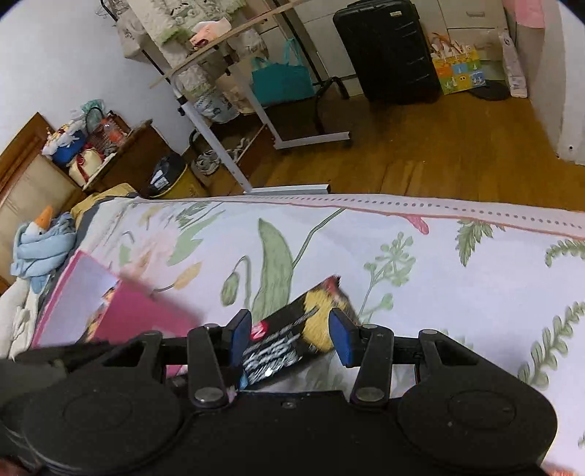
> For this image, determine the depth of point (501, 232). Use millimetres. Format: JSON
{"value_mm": 188}
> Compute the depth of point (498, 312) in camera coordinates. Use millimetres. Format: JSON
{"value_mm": 155}
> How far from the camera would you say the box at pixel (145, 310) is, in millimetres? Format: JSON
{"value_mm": 231}
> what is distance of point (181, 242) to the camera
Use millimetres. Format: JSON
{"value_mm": 410}
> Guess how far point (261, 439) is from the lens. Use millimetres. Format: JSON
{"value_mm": 43}
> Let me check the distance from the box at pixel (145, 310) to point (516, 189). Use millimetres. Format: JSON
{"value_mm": 977}
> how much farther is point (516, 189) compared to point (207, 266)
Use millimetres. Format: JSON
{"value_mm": 277}
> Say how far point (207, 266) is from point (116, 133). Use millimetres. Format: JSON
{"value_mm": 1209}
